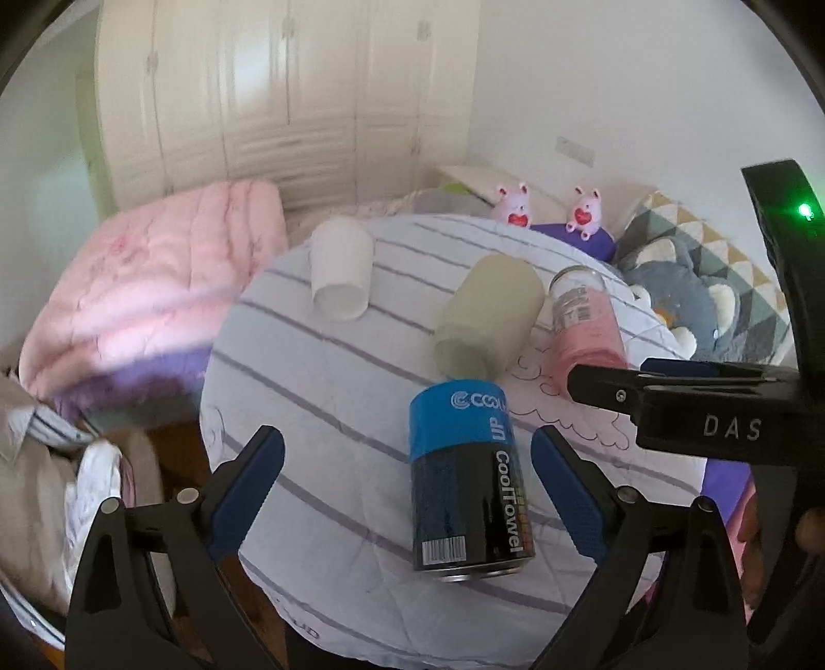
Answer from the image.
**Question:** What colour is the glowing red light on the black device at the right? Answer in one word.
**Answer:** Green

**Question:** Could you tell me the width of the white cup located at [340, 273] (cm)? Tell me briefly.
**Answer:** It measures about 6.1 centimeters.

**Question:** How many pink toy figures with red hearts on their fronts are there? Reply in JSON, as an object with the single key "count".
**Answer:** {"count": 2}

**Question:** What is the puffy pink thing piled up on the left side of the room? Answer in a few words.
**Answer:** A folded quilt

